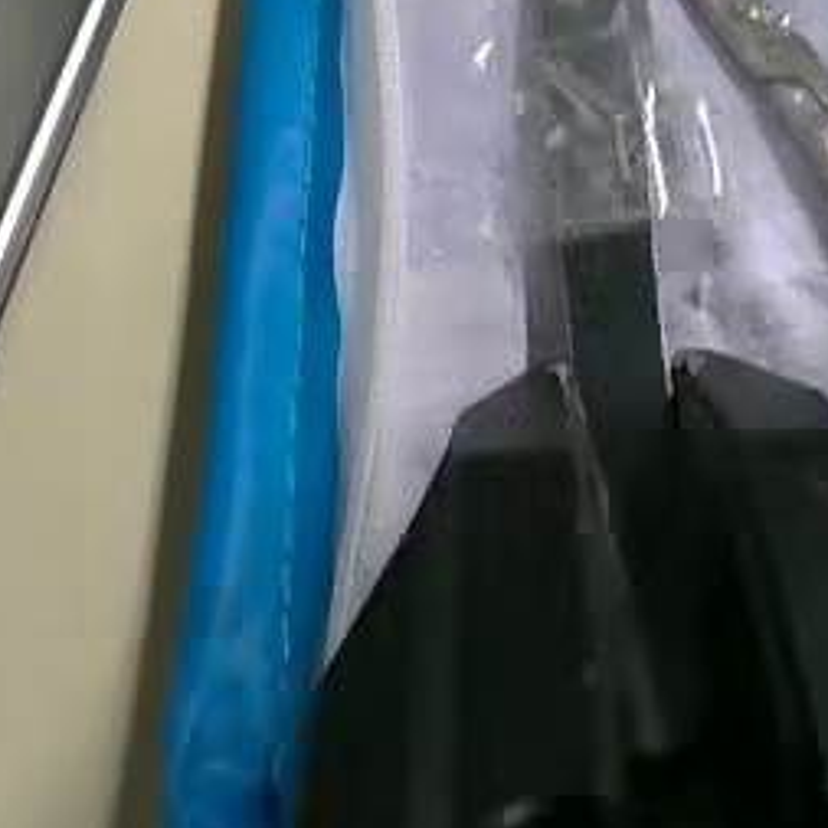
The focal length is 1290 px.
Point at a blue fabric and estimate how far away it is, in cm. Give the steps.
Location: (266, 525)
Endpoints: (216, 354), (337, 366)
Apparent size = √((337 − 216)² + (366 − 354)²) = 122 px
Actual size ≈ 1.0 cm
Depth = focal length × actual size / apparent size = 1290 × 1.0 / 122 = 10.6 cm
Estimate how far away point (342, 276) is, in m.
0.114
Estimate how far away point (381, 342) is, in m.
0.107
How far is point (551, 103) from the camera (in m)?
0.127
